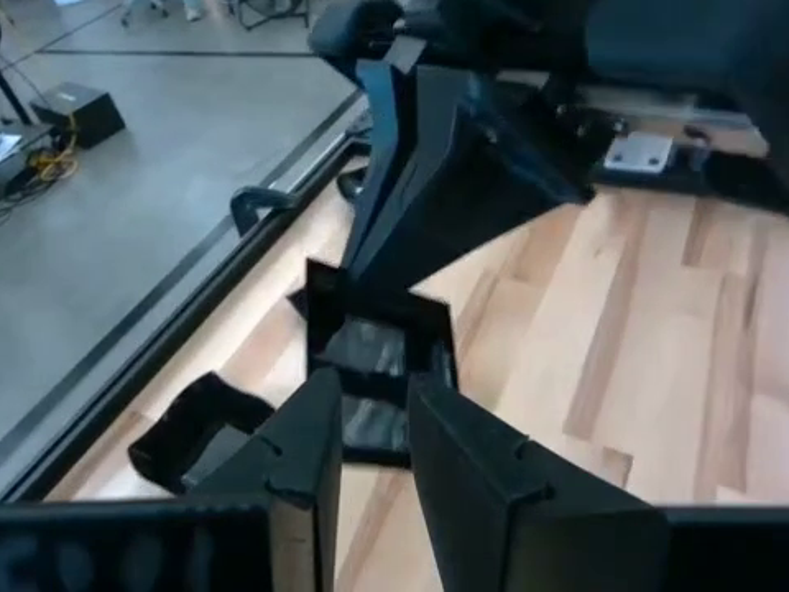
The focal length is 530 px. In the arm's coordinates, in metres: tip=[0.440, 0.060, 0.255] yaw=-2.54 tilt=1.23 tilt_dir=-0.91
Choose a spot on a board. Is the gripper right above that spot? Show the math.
Board: pixel (651, 309)
Going straight down, the gripper lands: below the image
Offset right in the image ≈ 0.201 m
Offset up in the image ≈ 0.232 m
Image right, in the arm's axes = (cos(yaw), sin(yaw)) = (cos(-2.54), sin(-2.54)) = (-0.824, -0.566)
Image up, in the arm's axes = (-sin(yaw), cos(yaw)) = (0.566, -0.824)
Move = offset right × image right + offset up × image up = 0.201 × (-0.824, -0.566) + 0.232 × (0.566, -0.824) = (-0.034, -0.305) m
New position = tip + move = (0.440, 0.060) + (-0.034, -0.305) = (0.406, -0.245) m
Distance to move = √((-0.034)² + (-0.305)²) = 0.307 m
Lined up (within 0.02 m)? 0.307 ≥ 0.02, so no
